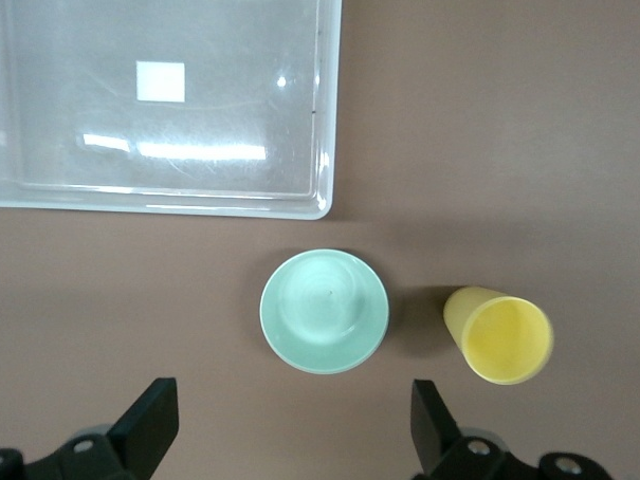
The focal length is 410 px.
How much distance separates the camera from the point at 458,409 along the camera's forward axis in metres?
0.438

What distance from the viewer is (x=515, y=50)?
0.398m

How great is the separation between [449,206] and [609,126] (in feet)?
0.583

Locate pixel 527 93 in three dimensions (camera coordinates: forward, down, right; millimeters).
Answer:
(403, -144, 203)

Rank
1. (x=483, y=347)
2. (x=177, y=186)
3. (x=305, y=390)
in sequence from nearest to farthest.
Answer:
(x=483, y=347), (x=177, y=186), (x=305, y=390)

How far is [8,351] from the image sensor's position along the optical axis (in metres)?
0.420

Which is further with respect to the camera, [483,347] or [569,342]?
[569,342]

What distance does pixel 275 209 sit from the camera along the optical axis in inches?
13.36

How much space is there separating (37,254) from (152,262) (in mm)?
116

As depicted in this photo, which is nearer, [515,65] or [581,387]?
[515,65]

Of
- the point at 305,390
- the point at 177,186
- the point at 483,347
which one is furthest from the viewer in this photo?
the point at 305,390

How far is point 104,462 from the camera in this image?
0.096m

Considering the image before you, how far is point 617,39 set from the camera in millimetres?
399

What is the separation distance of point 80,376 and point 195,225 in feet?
0.668

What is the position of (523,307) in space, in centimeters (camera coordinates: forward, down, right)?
(34.4, 5.7, 17.2)

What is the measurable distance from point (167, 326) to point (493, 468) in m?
0.383

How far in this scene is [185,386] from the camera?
0.428 meters

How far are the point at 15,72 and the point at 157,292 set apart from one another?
0.247m

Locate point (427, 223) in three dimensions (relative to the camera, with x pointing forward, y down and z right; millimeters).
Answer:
(415, -16, 109)

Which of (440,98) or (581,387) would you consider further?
(581,387)

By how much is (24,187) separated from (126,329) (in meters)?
0.170

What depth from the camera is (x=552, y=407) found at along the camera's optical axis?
440mm

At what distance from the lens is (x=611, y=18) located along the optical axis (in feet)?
1.301
